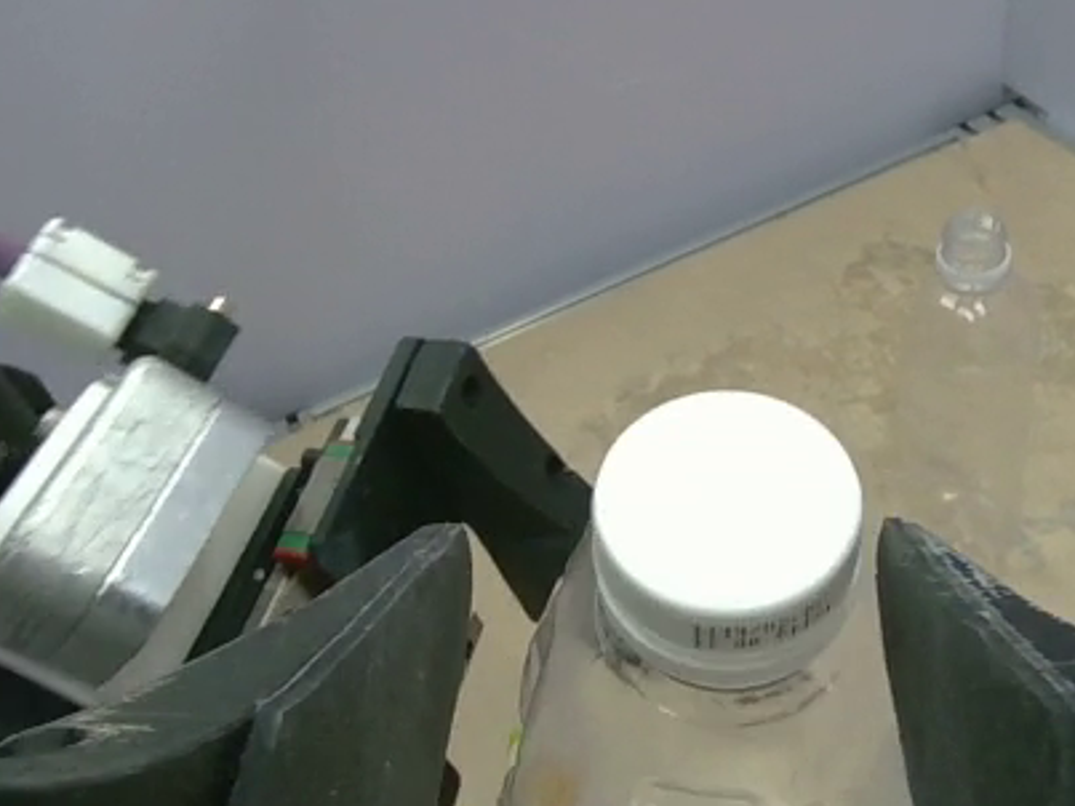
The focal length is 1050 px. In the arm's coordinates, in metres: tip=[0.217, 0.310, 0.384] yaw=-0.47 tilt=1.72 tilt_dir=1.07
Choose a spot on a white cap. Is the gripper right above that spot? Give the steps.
White cap: pixel (726, 497)
Going straight down, the gripper lands at: (670, 545)
Gap right in the picture ≈ 0.009 m
Gap up in the picture ≈ 0.002 m
Picture right, in the arm's axes = (cos(yaw), sin(yaw)) = (cos(-0.47), sin(-0.47)) = (0.892, -0.453)
Picture up, in the arm's axes = (-sin(yaw), cos(yaw)) = (0.453, 0.892)
Move = gap right · picture right + gap up · picture up = 0.009 · (0.892, -0.453) + 0.002 · (0.453, 0.892) = (0.009, -0.002) m
New position = tip + move = (0.217, 0.310) + (0.009, -0.002) = (0.226, 0.308) m
Length of the move = √(0.009² + (-0.002)²) = 0.009 m
Lined up (within 0.02 m)? 0.009 < 0.02, so yes
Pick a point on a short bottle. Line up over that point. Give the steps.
Short bottle: pixel (702, 804)
Going straight down, the gripper lands at: (670, 545)
Gap right in the picture ≈ -0.003 m
Gap up in the picture ≈ -0.012 m
Picture right, in the arm's axes = (cos(yaw), sin(yaw)) = (cos(-0.47), sin(-0.47)) = (0.892, -0.453)
Picture up, in the arm's axes = (-sin(yaw), cos(yaw)) = (0.453, 0.892)
Move = gap right · picture right + gap up · picture up = -0.003 · (0.892, -0.453) + (-0.012) · (0.453, 0.892) = (-0.008, -0.009) m
New position = tip + move = (0.217, 0.310) + (-0.008, -0.009) = (0.209, 0.301) m
Length of the move = √((-0.008)² + (-0.009)²) = 0.012 m
Lined up before moving (within 0.02 m)? 0.012 < 0.02, so yes
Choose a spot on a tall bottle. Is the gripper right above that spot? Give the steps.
Tall bottle: pixel (969, 348)
Going straight down, the gripper lands at: (670, 545)
Gap right in the picture ≈ 0.103 m
Gap up in the picture ≈ 0.272 m
Picture right, in the arm's axes = (cos(yaw), sin(yaw)) = (cos(-0.47), sin(-0.47)) = (0.892, -0.453)
Picture up, in the arm's axes = (-sin(yaw), cos(yaw)) = (0.453, 0.892)
Move = gap right · picture right + gap up · picture up = 0.103 · (0.892, -0.453) + 0.272 · (0.453, 0.892) = (0.215, 0.196) m
New position = tip + move = (0.217, 0.310) + (0.215, 0.196) = (0.432, 0.506) m
Length of the move = √(0.215² + 0.196²) = 0.291 m
Lined up (within 0.02 m)? 0.291 ≥ 0.02, so no
